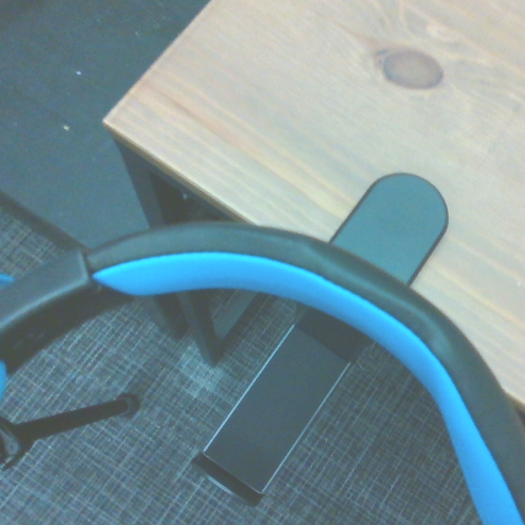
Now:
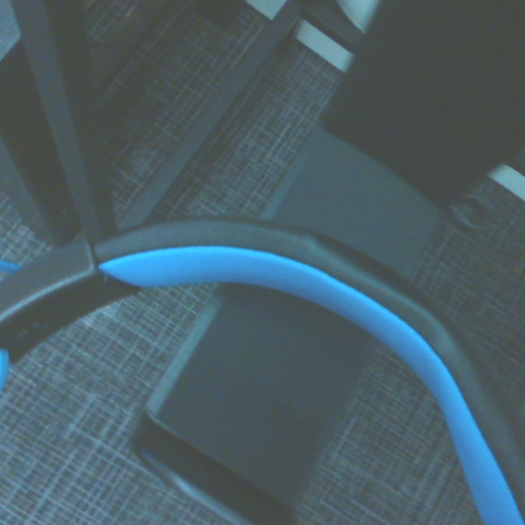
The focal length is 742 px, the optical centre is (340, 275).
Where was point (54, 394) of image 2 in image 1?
[167, 448]
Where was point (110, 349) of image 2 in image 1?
[209, 415]
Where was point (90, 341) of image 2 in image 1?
[195, 408]
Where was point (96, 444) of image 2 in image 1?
[196, 488]
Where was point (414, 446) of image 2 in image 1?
[448, 500]
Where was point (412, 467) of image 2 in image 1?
[446, 518]
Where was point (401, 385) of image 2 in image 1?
[437, 448]
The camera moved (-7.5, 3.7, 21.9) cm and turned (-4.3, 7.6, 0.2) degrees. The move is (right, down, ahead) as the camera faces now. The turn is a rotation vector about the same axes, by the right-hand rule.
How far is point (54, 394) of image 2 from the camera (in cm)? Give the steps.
Same point in image 1: (167, 448)
Lens distortion: small
Corrected for the turn = (167, 448) rotated by (4.3, -7.6, -0.2) degrees = (63, 397)
Shift in x = 63 − 54 = 9 px, too small to triangulate
Estimated depth ≈ 79.1 cm
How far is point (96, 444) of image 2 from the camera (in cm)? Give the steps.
Same point in image 1: (196, 488)
Lens distortion: small
Corrected for the turn = (196, 488) rotated by (4.3, -7.6, -0.2) degrees = (95, 436)
Shift in y = 436 − 444 = -8 px, too small to triangulate
Estimated depth ≈ 79.0 cm
